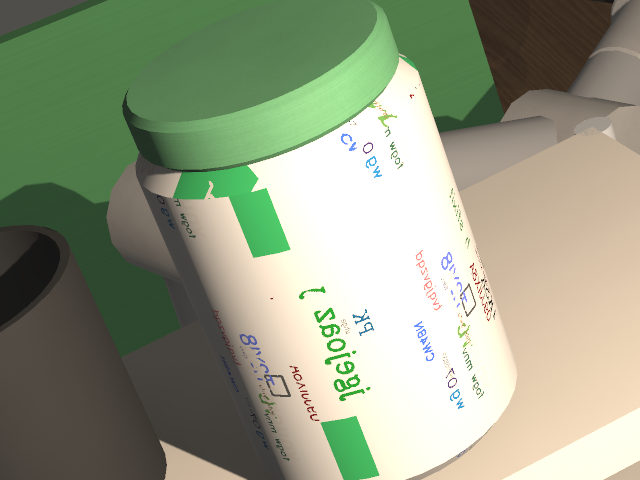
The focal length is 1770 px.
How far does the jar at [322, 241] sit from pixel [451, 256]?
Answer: 4.3 centimeters.
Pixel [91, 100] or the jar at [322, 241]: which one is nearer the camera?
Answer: The jar at [322, 241].
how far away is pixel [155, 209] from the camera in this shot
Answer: 47.4 centimeters.
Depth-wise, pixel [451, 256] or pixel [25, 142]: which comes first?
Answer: Pixel [451, 256].
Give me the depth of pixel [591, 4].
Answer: 401.3 centimeters.
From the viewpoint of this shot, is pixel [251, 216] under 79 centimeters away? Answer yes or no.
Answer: Yes.
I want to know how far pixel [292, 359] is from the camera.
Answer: 47.3 centimeters.
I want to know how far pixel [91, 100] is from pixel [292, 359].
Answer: 101.3 centimeters.
